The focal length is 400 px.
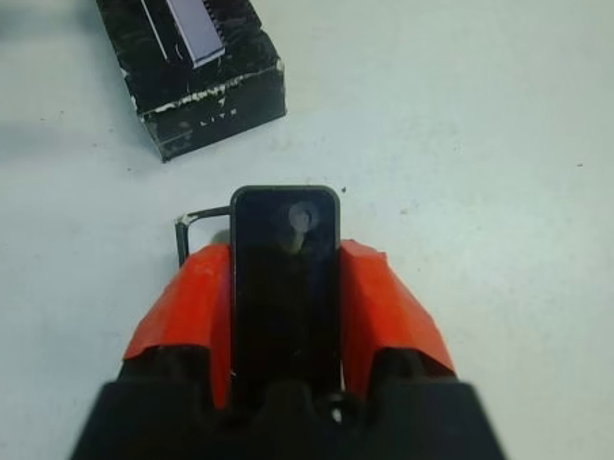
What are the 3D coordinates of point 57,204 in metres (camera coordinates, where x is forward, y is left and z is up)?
(0.154, 0.097, 0.010)

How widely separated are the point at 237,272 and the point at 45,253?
0.084 m

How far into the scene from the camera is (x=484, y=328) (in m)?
0.136

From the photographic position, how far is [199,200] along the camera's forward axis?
0.155 m

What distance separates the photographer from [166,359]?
6.9 cm

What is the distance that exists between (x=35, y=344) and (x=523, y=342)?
166 millimetres

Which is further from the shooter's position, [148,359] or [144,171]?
[144,171]

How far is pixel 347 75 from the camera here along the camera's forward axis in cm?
18.0

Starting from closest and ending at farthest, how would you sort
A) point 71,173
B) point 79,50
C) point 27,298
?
point 27,298 → point 71,173 → point 79,50

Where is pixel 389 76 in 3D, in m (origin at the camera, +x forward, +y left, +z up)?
(0.179, -0.033, 0.062)

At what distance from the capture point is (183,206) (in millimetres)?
153

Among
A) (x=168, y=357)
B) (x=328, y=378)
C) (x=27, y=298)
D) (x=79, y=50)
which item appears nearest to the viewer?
(x=168, y=357)

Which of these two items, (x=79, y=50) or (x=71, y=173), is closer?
(x=71, y=173)

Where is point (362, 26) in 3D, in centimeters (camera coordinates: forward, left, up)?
(19.0, -2.3, 8.7)

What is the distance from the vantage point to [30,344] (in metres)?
0.131

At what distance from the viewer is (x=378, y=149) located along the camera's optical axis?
0.542ft

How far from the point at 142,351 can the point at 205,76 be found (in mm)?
106

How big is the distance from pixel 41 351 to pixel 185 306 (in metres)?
0.085

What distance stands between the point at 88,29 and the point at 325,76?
11.0 centimetres

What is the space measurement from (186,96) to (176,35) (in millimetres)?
26

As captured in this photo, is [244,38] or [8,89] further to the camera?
[8,89]

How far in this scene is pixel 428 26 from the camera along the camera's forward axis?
0.622ft

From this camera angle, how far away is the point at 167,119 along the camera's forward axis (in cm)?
14.5
